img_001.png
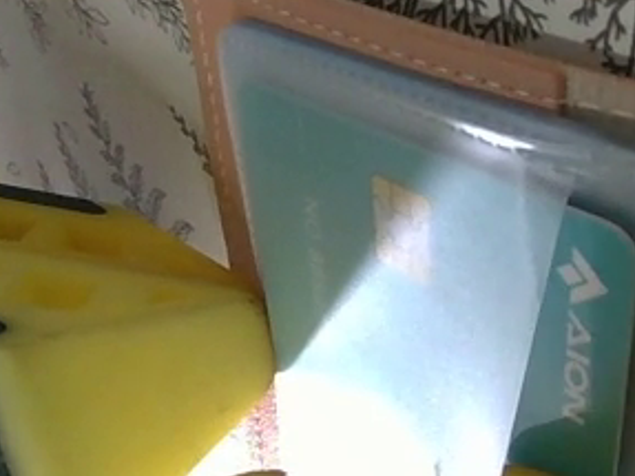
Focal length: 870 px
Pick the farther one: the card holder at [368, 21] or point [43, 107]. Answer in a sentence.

Of the card holder at [368, 21] and point [43, 107], the more remote from the camera is point [43, 107].

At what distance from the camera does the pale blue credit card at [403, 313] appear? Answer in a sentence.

The pale blue credit card at [403, 313] lies at roughly 10.0 cm from the camera.

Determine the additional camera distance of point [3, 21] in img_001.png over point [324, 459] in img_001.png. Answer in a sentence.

From the viewpoint, point [3, 21] in img_001.png is farther than point [324, 459] in img_001.png by approximately 3.7 cm.

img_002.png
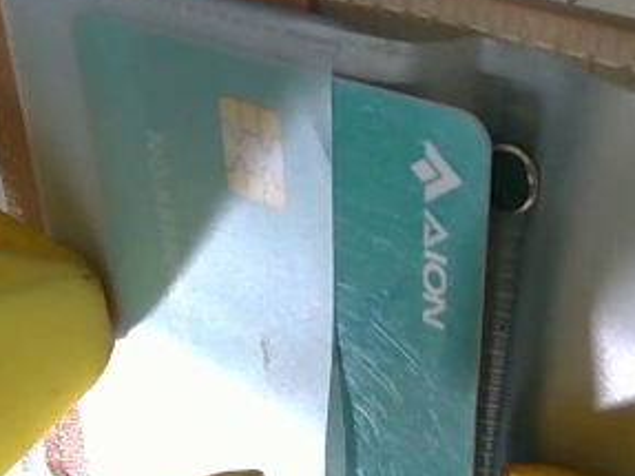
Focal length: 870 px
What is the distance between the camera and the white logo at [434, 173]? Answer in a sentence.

The range from the camera to the white logo at [434, 173] is 7.5 cm.

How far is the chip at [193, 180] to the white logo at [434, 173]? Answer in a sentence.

The distance of the chip at [193, 180] from the white logo at [434, 173] is about 3.7 cm.

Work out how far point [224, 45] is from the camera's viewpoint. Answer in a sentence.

The distance between the lens and point [224, 45] is 9.1 cm.

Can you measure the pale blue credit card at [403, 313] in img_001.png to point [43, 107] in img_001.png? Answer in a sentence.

The real-world distance between the pale blue credit card at [403, 313] in img_001.png and point [43, 107] in img_001.png is approximately 10.5 cm.

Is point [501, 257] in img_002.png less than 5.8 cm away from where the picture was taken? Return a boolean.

false

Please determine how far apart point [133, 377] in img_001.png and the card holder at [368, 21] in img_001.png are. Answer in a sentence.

The estimated distance from the card holder at [368, 21] in img_001.png to point [133, 377] in img_001.png is 5.4 cm.

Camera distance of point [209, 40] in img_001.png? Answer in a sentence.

The camera is separated from point [209, 40] in img_001.png by 11.8 cm.

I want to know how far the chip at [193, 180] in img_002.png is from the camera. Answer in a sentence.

The chip at [193, 180] in img_002.png sits 10.2 cm from the camera.

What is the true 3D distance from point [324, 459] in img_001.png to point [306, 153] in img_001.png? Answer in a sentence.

From point [324, 459] in img_001.png to point [306, 153] in img_001.png it is 5.6 cm.

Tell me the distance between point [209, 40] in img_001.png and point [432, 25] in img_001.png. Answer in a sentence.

A string stretched from point [209, 40] in img_001.png to point [432, 25] in img_001.png would measure 4.0 cm.

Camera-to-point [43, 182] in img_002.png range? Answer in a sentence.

The distance from the camera to point [43, 182] in img_002.png is 12.5 cm.

